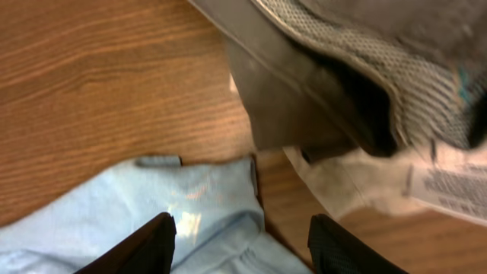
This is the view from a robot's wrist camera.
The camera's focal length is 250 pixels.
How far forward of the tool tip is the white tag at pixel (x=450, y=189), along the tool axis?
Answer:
Roughly 1.2in.
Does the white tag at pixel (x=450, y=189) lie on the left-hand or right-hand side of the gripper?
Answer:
Right.
